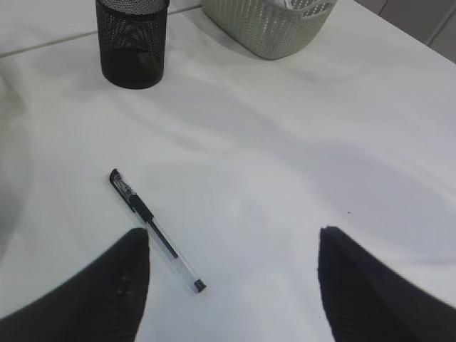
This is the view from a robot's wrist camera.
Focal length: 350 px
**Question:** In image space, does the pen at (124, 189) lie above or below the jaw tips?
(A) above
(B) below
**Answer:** A

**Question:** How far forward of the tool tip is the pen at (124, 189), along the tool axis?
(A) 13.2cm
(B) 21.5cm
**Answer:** B

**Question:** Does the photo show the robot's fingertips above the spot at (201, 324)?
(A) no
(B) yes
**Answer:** B

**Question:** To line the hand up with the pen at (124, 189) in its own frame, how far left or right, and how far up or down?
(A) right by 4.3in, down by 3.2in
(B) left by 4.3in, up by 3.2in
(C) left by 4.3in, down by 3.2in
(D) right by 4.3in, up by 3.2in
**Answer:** C

